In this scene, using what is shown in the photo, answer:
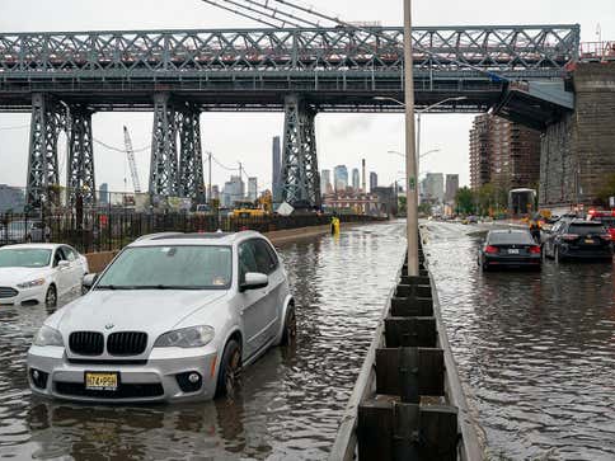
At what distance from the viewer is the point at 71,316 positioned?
7066 mm

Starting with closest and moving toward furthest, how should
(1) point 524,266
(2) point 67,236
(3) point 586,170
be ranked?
(1) point 524,266 < (2) point 67,236 < (3) point 586,170

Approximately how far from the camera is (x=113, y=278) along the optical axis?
27.4 feet

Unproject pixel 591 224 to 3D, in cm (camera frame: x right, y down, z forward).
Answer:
(1057, -24, 2645)

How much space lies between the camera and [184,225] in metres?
38.0

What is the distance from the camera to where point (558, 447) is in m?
5.77

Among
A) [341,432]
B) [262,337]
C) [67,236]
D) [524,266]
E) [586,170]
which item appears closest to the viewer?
[341,432]

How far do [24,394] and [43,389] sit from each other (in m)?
0.88

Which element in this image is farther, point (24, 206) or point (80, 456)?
point (24, 206)

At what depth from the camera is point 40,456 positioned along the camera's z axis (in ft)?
18.3

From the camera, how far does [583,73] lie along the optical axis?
77.8 m

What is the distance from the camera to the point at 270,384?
7.96 m

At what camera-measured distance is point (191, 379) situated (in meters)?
6.74

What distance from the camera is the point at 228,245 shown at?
341 inches

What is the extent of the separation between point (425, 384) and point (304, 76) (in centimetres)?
7540

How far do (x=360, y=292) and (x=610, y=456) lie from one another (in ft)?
38.3

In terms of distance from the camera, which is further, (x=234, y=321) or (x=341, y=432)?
(x=234, y=321)

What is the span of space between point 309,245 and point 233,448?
38.1m

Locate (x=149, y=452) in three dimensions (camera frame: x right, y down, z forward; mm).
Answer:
(-1269, 1783, 5653)

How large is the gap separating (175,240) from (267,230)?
4347cm

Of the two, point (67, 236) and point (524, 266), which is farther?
point (67, 236)

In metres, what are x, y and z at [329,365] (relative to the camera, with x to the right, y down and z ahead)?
(0.28, 1.71, 8.99)

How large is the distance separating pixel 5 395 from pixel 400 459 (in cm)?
485
